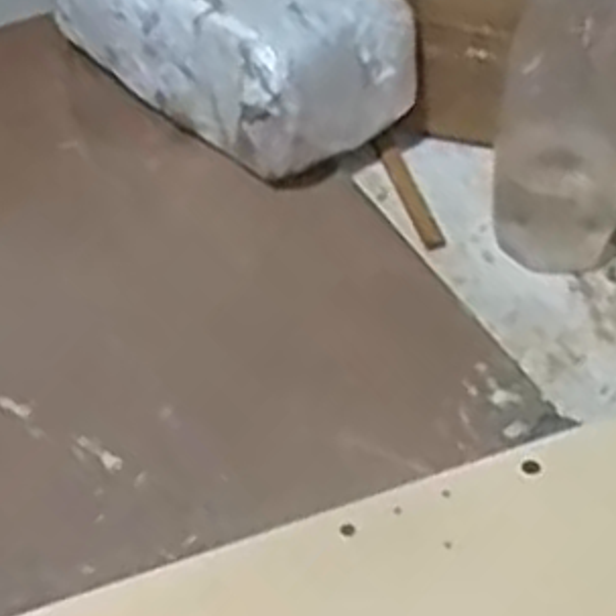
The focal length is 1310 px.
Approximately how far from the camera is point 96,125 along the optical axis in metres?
0.915

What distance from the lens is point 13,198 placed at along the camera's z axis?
869 mm

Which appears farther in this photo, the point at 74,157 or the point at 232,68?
the point at 74,157

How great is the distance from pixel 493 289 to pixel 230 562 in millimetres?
421

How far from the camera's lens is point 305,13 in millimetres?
800

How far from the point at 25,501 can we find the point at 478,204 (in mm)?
355

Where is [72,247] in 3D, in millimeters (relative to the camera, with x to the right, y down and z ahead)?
(-151, -39, 833)

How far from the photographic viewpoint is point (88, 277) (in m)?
0.806

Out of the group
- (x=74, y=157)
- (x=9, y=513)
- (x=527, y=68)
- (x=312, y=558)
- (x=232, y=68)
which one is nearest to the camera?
(x=312, y=558)

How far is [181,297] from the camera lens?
2.554 ft

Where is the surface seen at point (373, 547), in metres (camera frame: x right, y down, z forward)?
(0.020, 0.074, 0.402)

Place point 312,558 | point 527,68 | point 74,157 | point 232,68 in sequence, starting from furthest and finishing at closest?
point 74,157, point 232,68, point 527,68, point 312,558

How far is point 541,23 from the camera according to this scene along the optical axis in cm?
70.3

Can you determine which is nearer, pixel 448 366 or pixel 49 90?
pixel 448 366

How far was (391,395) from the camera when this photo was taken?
2.282ft

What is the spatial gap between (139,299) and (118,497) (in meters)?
0.159

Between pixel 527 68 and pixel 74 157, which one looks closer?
pixel 527 68

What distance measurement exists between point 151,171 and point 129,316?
0.146m

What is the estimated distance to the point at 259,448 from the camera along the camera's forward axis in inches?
26.49

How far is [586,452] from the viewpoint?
427mm

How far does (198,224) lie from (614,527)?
473mm

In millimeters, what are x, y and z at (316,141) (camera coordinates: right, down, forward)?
(5, -107, 851)

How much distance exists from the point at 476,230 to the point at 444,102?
117 mm
